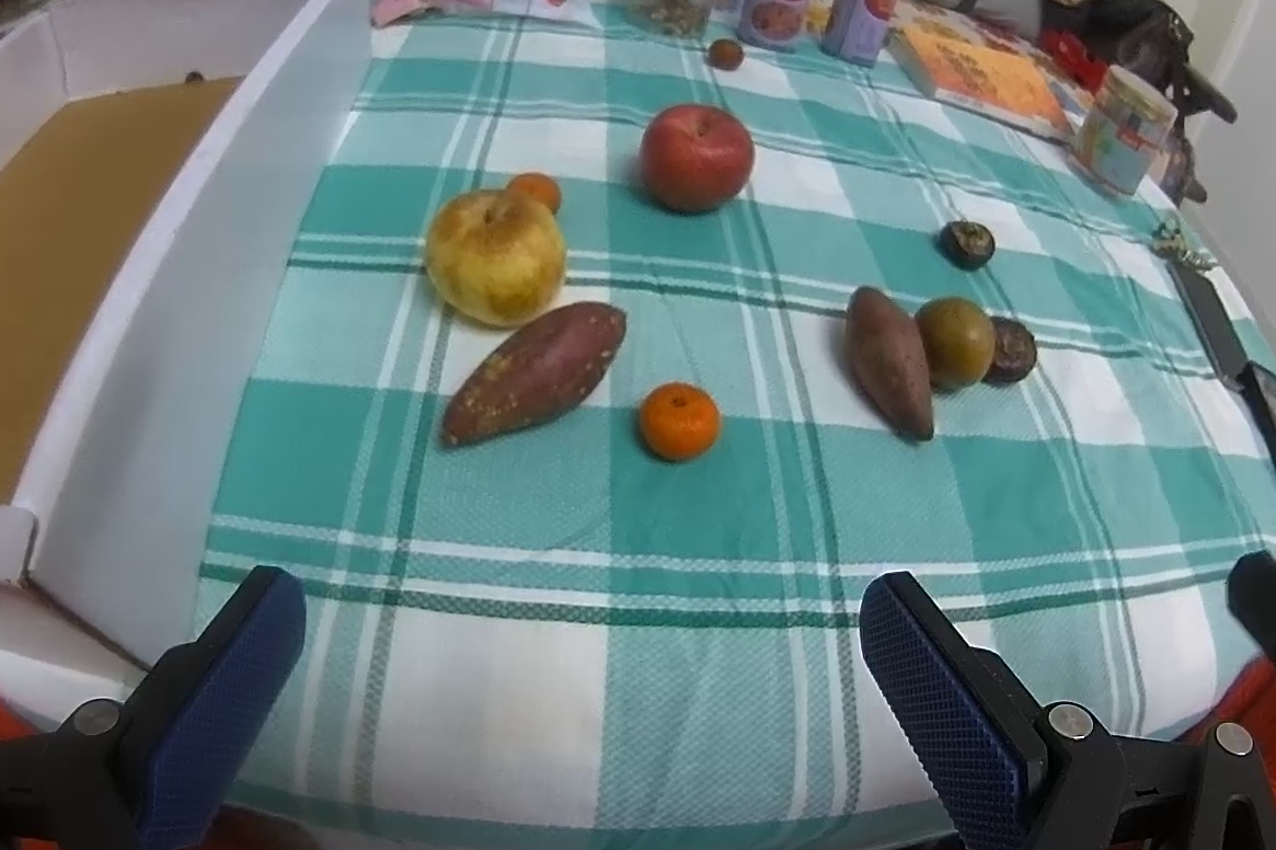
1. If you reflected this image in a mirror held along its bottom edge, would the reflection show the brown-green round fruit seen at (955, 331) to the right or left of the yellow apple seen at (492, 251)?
Right
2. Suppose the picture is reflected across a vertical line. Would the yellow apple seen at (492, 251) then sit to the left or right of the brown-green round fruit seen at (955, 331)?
Right
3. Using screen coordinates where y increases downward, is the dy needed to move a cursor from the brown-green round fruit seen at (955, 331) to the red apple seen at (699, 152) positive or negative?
Negative
